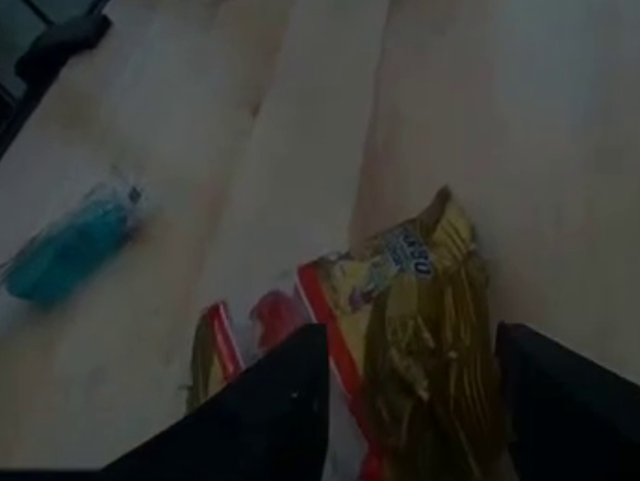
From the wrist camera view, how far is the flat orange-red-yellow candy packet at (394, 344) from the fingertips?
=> 1 cm
